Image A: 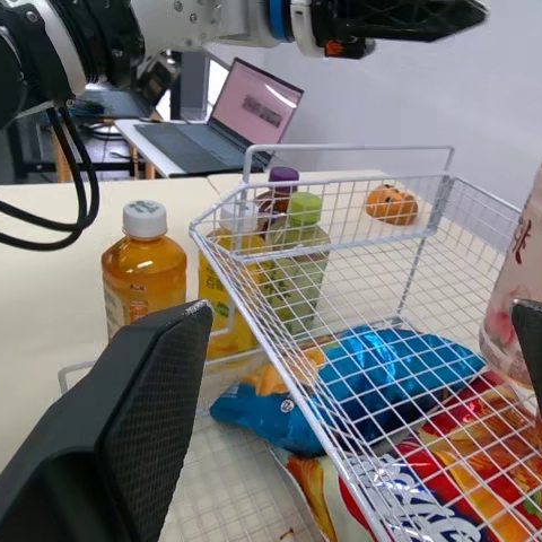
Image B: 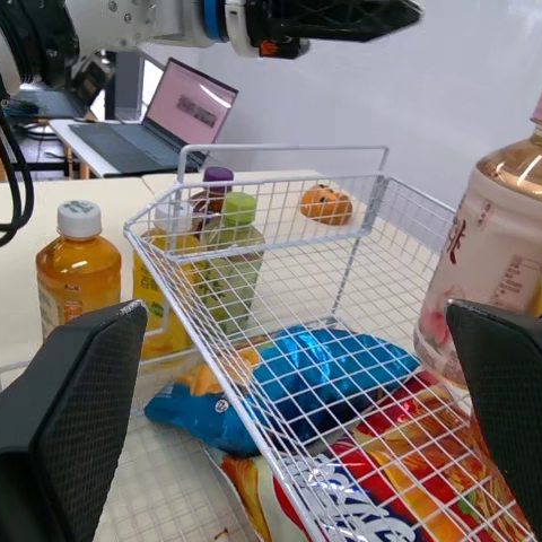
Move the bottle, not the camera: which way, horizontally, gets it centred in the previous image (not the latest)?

right

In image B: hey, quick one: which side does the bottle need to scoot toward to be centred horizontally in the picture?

right

